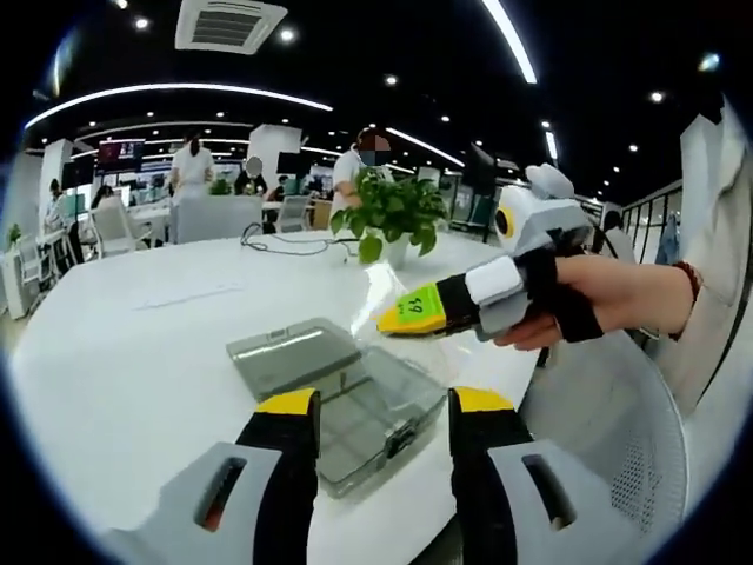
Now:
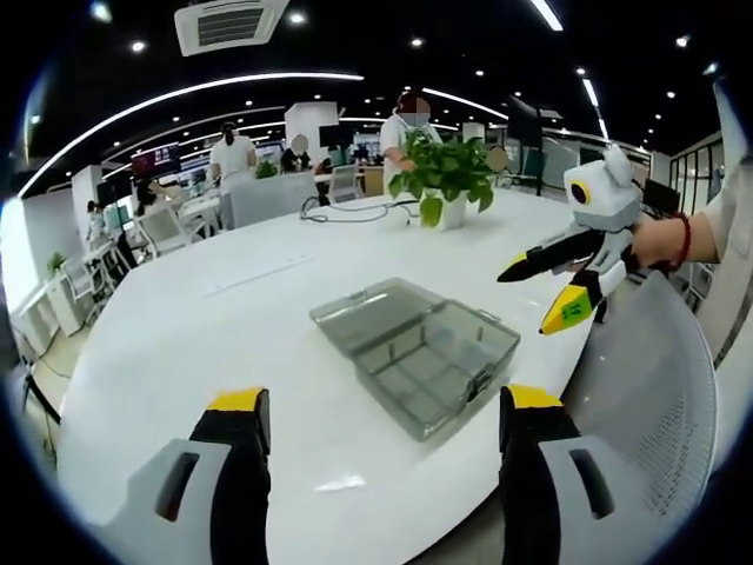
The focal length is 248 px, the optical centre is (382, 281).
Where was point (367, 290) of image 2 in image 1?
[290, 328]
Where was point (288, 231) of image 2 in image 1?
[227, 255]
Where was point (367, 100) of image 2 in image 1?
[331, 132]
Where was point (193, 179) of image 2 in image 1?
[152, 183]
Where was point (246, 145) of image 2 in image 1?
[207, 158]
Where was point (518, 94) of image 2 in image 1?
[479, 143]
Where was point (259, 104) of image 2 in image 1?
[229, 117]
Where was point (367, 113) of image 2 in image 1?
[329, 146]
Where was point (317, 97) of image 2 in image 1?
[284, 121]
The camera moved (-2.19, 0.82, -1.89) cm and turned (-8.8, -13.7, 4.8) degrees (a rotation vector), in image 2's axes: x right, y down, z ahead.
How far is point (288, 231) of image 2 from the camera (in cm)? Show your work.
In image 1: (227, 255)
Lens distortion: too large to triangulate
Estimated depth: about 82.7 cm
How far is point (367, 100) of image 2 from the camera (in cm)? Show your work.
In image 1: (331, 132)
Lens distortion: too large to triangulate
Estimated depth: about 478.0 cm
